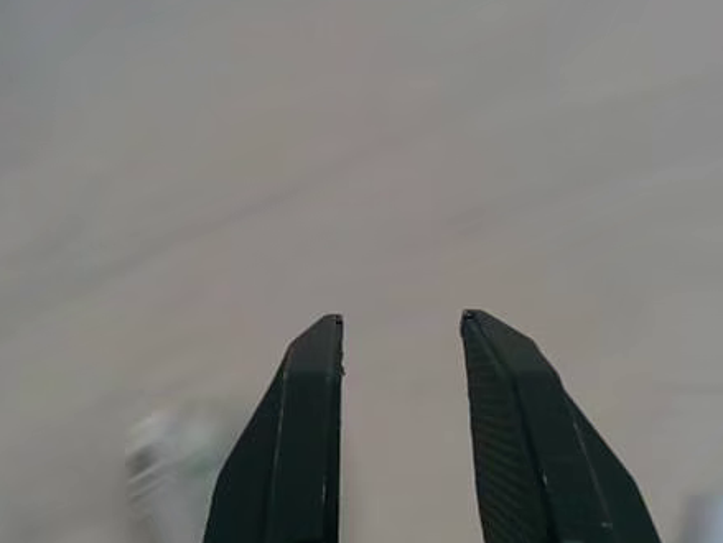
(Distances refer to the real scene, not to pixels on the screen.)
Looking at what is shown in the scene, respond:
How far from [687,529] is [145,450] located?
23.7 centimetres

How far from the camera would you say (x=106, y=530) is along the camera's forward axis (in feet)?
0.956

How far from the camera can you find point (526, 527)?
74 mm

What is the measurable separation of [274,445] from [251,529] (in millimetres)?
11

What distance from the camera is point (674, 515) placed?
278mm

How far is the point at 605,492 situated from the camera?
0.071 m

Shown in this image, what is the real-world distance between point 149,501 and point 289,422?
0.818 feet

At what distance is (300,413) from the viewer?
79 mm

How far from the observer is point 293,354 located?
9.1 cm

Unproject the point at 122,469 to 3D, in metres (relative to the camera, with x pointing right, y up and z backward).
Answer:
(-0.111, -0.092, -0.307)

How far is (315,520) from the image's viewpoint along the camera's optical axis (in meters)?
0.067

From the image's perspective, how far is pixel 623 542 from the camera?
0.220 ft

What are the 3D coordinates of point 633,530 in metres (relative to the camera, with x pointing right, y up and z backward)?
(0.027, -0.026, -0.068)

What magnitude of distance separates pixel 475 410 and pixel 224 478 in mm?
43

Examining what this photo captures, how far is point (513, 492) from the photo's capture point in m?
0.079

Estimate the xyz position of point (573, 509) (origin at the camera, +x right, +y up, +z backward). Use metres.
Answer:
(0.022, -0.024, -0.069)
